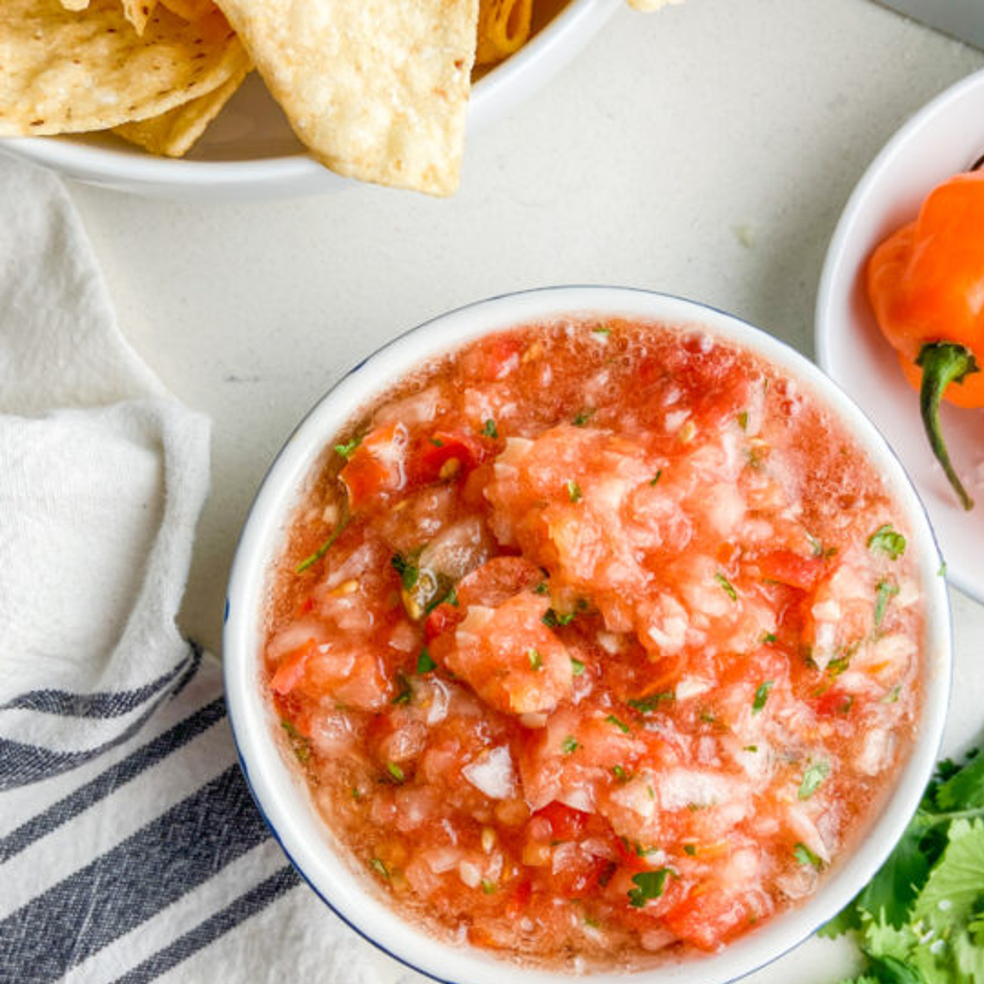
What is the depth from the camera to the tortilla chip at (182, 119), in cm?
44.3
